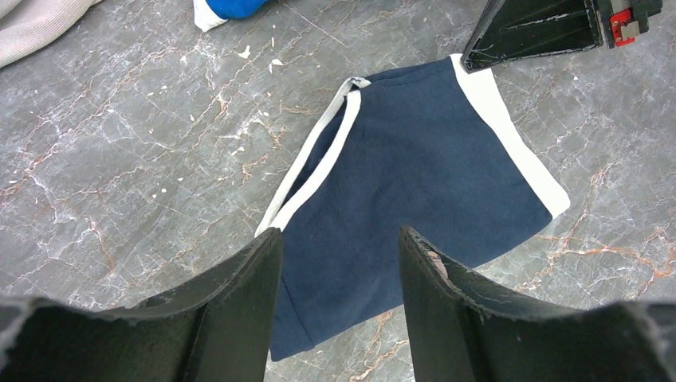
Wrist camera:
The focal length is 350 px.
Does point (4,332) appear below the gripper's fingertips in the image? yes
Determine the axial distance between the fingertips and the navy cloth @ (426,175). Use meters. 0.083 m
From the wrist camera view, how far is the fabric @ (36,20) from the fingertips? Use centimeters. 27.1 cm
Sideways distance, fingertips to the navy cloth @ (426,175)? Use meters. right: 0.061 m
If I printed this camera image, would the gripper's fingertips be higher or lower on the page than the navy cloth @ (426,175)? lower
